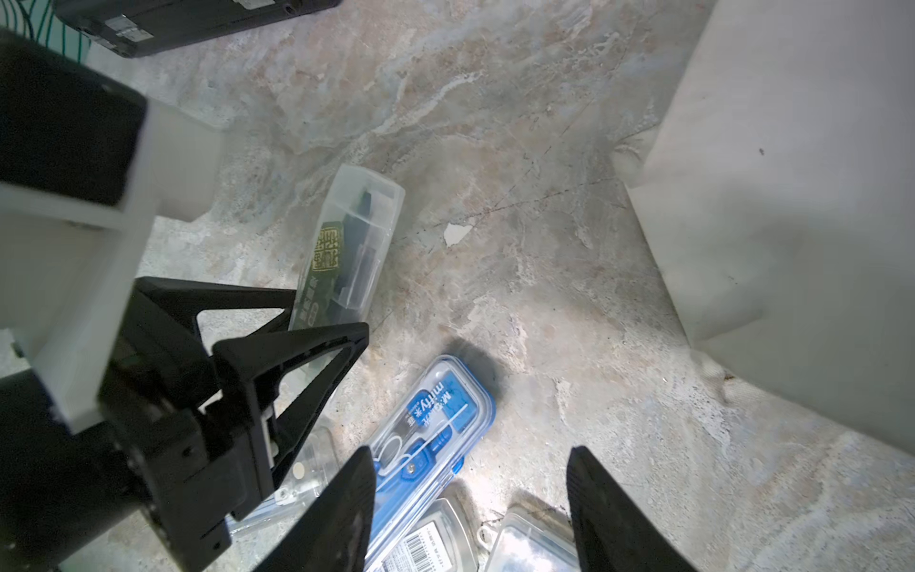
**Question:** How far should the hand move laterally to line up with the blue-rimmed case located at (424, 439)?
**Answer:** left 2.5 centimetres

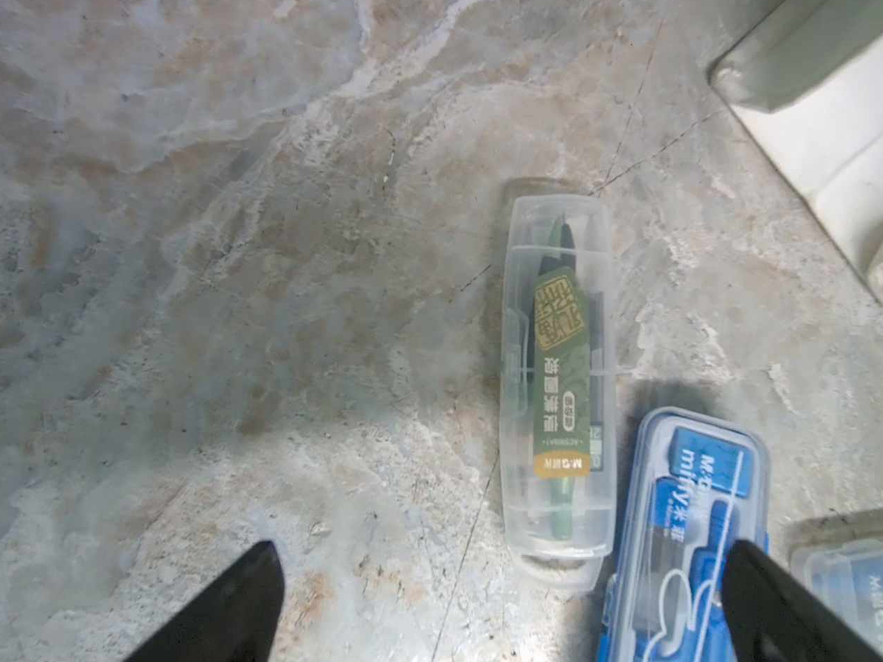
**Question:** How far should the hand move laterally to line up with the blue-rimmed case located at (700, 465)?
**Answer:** right 7.7 centimetres

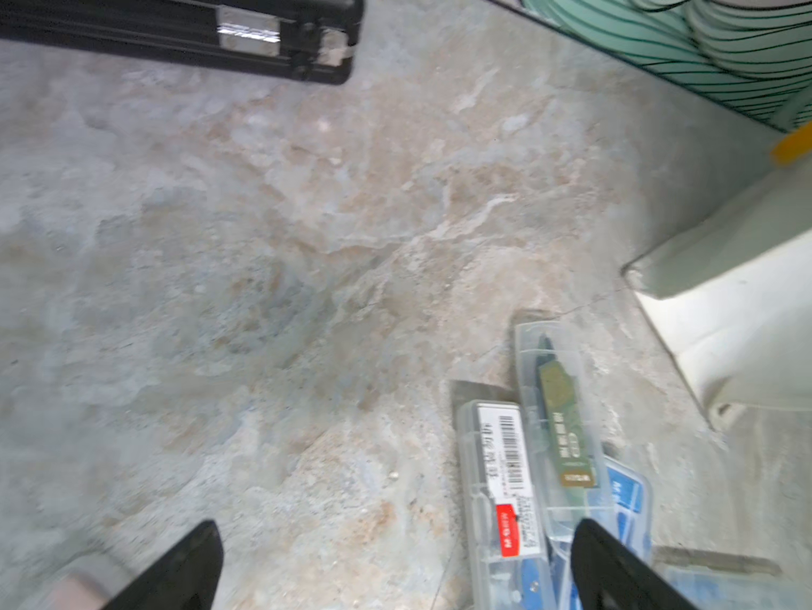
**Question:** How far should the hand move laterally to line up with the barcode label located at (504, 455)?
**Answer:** right 6.5 centimetres

